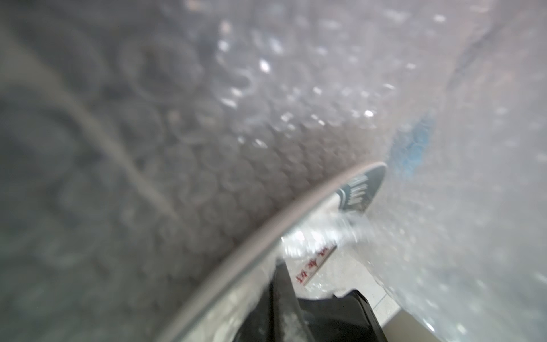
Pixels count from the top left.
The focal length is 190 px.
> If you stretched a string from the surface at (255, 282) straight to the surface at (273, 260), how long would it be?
about 0.4 inches
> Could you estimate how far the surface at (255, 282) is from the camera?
about 2.9 inches
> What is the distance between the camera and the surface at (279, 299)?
about 2.7 inches
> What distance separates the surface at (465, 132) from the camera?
about 3.4 inches
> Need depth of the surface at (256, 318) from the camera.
about 2.4 inches
